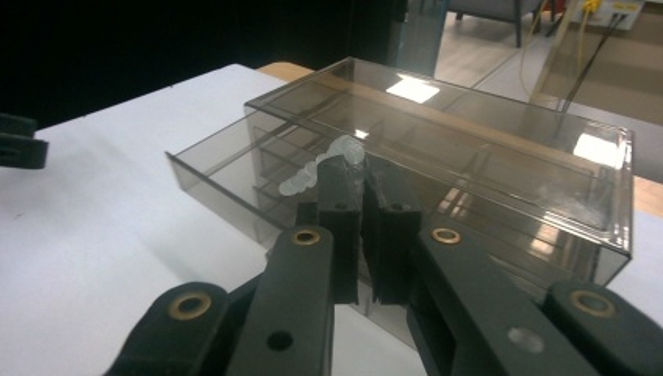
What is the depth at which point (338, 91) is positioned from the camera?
271 mm

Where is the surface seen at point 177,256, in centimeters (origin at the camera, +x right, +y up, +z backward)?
(-12.2, -5.4, -27.0)

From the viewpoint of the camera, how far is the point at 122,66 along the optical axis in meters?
0.831

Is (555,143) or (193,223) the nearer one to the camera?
(555,143)

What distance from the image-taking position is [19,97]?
27.94 inches

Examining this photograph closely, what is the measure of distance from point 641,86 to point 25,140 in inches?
64.89

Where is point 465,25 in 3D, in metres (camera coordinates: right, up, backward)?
(1.332, 1.603, -3.353)

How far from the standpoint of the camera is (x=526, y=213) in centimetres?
16.5

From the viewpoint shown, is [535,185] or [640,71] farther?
[640,71]

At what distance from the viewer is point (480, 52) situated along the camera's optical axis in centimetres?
272.5

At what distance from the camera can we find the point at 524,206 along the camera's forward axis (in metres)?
0.170

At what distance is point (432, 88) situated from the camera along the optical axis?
0.267 meters

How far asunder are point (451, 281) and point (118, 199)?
340 mm

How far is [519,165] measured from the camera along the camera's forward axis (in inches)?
7.70

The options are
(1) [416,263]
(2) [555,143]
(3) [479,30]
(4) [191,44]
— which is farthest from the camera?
(3) [479,30]

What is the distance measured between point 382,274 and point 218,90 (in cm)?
49.8

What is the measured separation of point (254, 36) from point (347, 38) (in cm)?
38.5

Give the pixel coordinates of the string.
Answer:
(310, 179)
